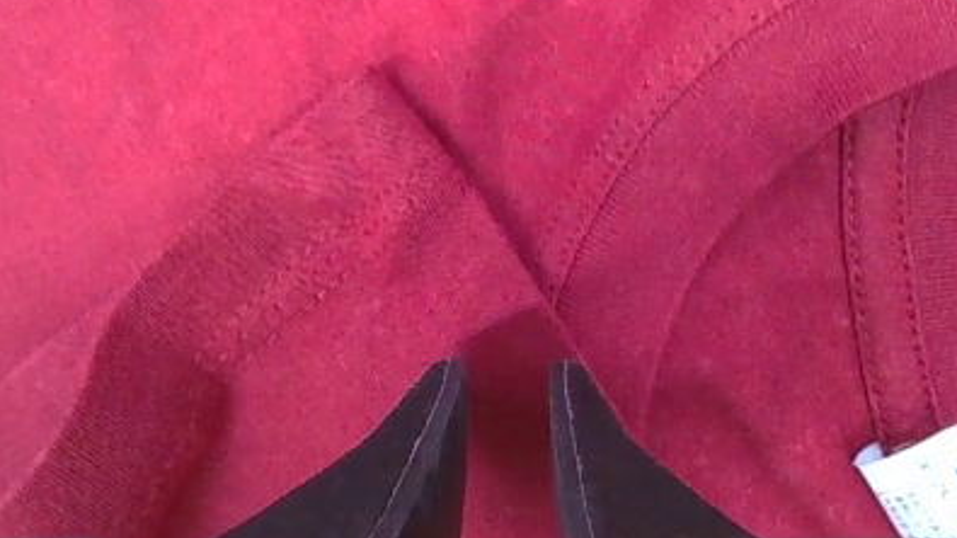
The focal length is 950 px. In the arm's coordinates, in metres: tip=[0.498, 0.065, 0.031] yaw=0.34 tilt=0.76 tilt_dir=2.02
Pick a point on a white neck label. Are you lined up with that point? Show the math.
White neck label: at (938, 490)
Where the gripper would land, going straight down: (510, 377)
Offset right in the image ≈ 0.068 m
Offset up in the image ≈ -0.018 m
Image right, in the arm's axes = (cos(yaw), sin(yaw)) = (cos(0.34), sin(0.34)) = (0.943, 0.333)
Image up, in the arm's axes = (-sin(yaw), cos(yaw)) = (-0.333, 0.943)
Move = offset right × image right + offset up × image up = 0.068 × (0.943, 0.333) + (-0.018) × (-0.333, 0.943) = (0.070, 0.006) m
Target = tip + move = (0.498, 0.065) + (0.070, 0.006) = (0.568, 0.071) m
Distance to move = √(0.070² + 0.006²) = 0.070 m
Lined up (within 0.02 m)? 0.070 ≥ 0.02, so no
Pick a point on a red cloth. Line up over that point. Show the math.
Red cloth: at (255, 42)
Where the gripper would land, going straight down: (510, 377)
Offset right in the image ≈ -0.042 m
Offset up in the image ≈ 0.055 m
Image right, in the arm's axes = (cos(yaw), sin(yaw)) = (cos(0.34), sin(0.34)) = (0.943, 0.333)
Image up, in the arm's axes = (-sin(yaw), cos(yaw)) = (-0.333, 0.943)
Move = offset right × image right + offset up × image up = -0.042 × (0.943, 0.333) + 0.055 × (-0.333, 0.943) = (-0.058, 0.038) m
Target = tip + move = (0.498, 0.065) + (-0.058, 0.038) = (0.440, 0.103) m
Distance to move = √((-0.058)² + 0.038²) = 0.069 m
Already lined up (within 0.02 m)? 0.069 ≥ 0.02, so no
